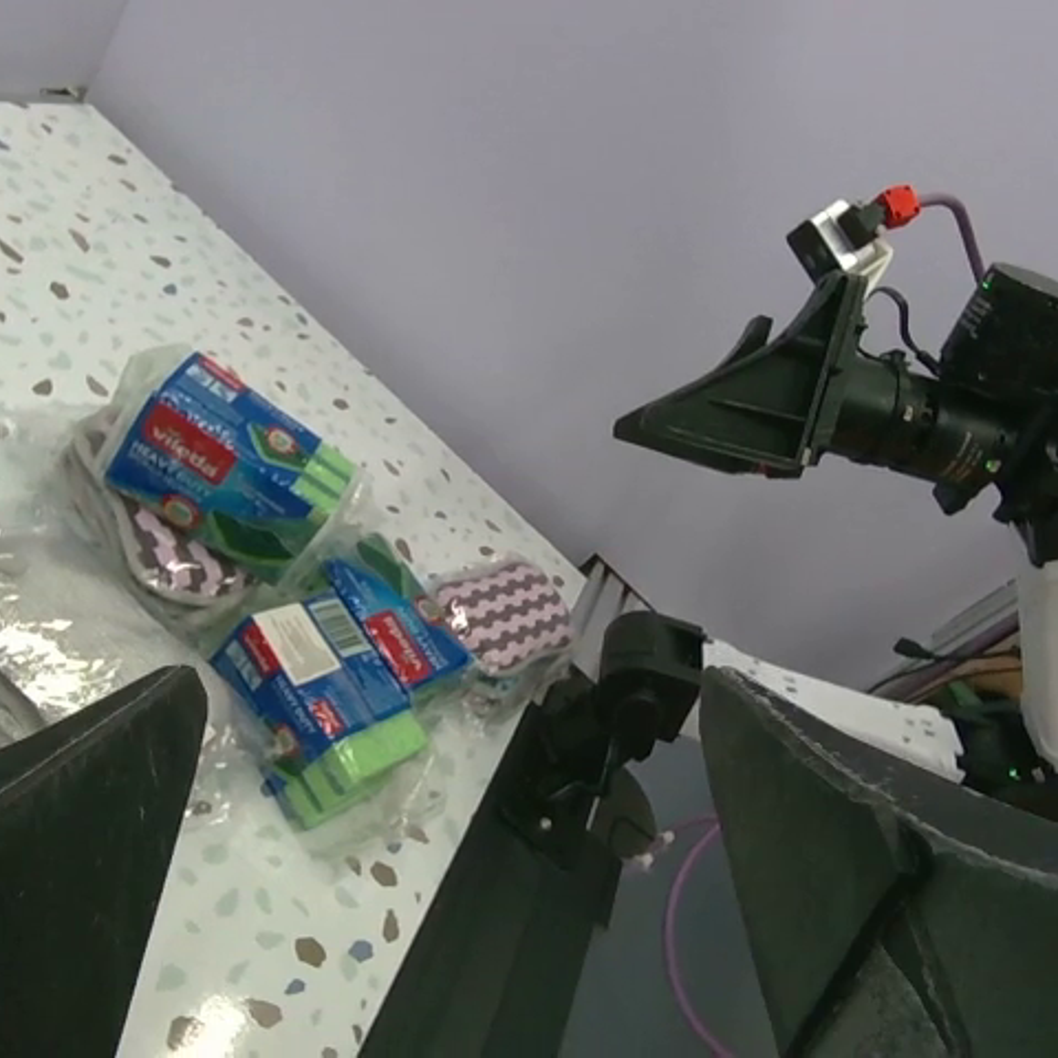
[request] Estimate the physical length of the Vileda-front pack seen at (x=199, y=446) from the picture.
1. 5.5 inches
2. 10.8 inches
3. 2.8 inches
[reply] 1
[request] What's the depth to the Vileda-front pack seen at (x=199, y=446)?
1. 12.1 inches
2. 28.2 inches
3. 18.5 inches
[reply] 3
[request] Check whether the Vileda-front pack seen at (x=199, y=446) measures more than 5.7 inches from side to side.
1. Yes
2. No
[reply] 2
